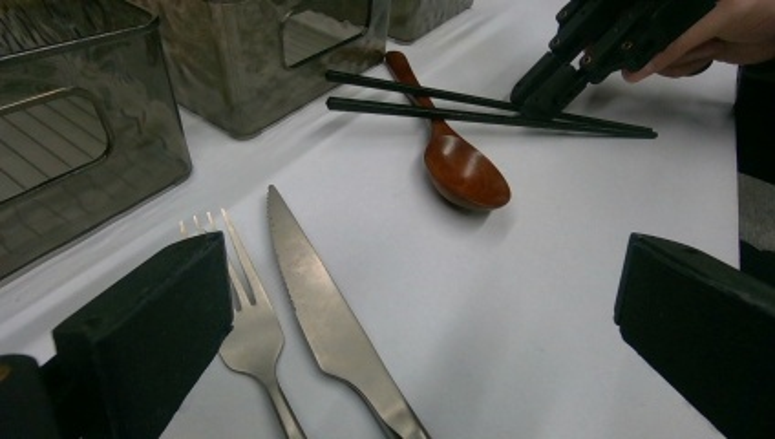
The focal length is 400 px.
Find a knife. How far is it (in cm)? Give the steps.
Position in the image: (346, 353)
Edge pixels: (306, 338), (350, 311)
Apparent size = √((350 − 306)² + (338 − 311)²) = 52 px
True size ≈ 2.0 cm
Distance from the camera = focal length × true size / apparent size = 400 × 2.0 / 52 = 15.4 cm
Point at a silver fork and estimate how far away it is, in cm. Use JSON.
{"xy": [251, 346], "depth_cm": 14.9}
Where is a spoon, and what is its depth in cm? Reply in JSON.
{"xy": [468, 182], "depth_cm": 20.6}
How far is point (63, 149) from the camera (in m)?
0.205
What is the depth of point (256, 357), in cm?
14.5
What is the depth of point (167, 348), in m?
0.064
